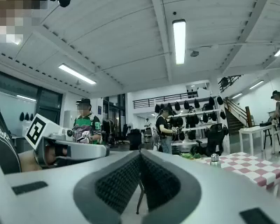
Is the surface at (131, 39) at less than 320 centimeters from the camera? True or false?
True.
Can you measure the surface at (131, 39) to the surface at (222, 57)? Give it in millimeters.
My estimate is 2693 millimeters.
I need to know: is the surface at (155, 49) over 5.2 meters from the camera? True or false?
False.
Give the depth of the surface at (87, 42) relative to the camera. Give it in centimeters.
It's roughly 171.6 centimeters from the lens.
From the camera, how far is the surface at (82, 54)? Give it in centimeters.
Its depth is about 203.5 centimeters.
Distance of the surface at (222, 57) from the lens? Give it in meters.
The surface at (222, 57) sits about 2.393 meters away.
